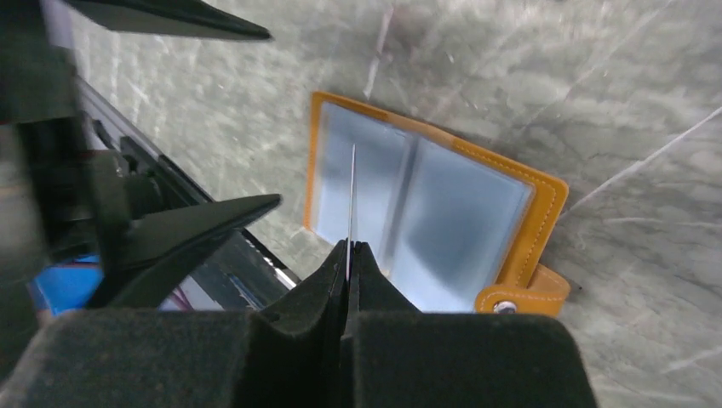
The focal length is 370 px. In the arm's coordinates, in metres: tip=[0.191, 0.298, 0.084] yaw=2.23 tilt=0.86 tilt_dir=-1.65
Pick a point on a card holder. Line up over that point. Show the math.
Card holder: at (452, 200)
Spot straight below the gripper: (433, 208)
Gap right in the picture ≈ 0.011 m
Gap up in the picture ≈ 0.006 m
Picture right, in the arm's axes = (cos(yaw), sin(yaw)) = (cos(2.23), sin(2.23)) = (-0.612, 0.790)
Picture up, in the arm's axes = (-sin(yaw), cos(yaw)) = (-0.790, -0.612)
Move = gap right × picture right + gap up × picture up = 0.011 × (-0.612, 0.790) + 0.006 × (-0.790, -0.612) = (-0.011, 0.005) m
New position = tip + move = (0.191, 0.298) + (-0.011, 0.005) = (0.180, 0.303) m
Distance to move = √((-0.011)² + 0.005²) = 0.012 m
Lined up before moving (within 0.02 m)? 0.012 < 0.02, so yes
